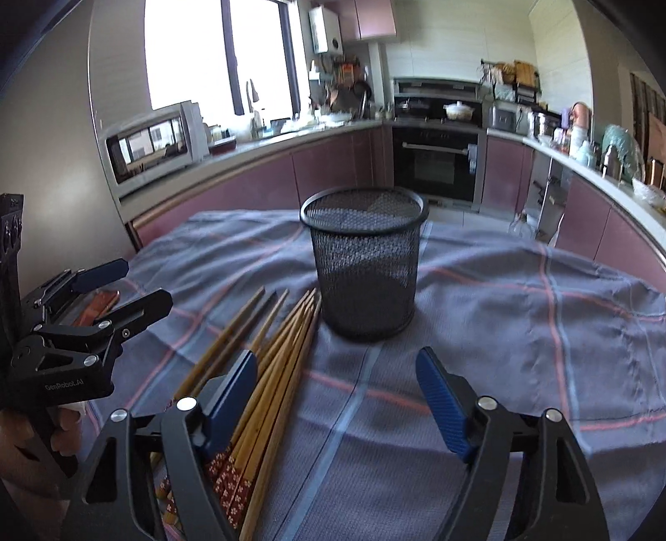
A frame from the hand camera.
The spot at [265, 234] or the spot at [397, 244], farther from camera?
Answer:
spot at [265, 234]
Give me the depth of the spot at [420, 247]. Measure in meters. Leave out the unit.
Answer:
0.286
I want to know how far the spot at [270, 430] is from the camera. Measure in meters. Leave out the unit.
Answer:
0.136
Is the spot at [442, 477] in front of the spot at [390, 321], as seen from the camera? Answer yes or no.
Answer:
yes
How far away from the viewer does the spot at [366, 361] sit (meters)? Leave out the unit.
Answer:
0.175
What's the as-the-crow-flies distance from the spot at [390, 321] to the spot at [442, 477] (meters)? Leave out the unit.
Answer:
0.118
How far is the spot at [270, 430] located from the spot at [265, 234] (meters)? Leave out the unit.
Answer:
0.273
